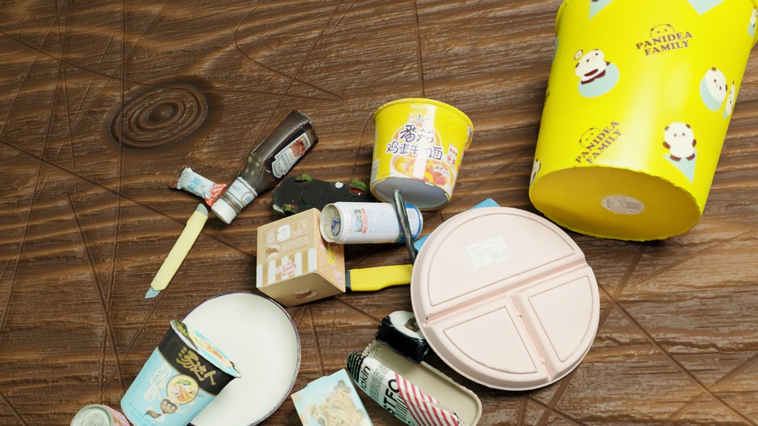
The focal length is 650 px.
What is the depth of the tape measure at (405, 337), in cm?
79.8
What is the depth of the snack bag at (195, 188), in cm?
102.3
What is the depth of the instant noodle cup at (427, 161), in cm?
88.0
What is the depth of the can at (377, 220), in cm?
84.9
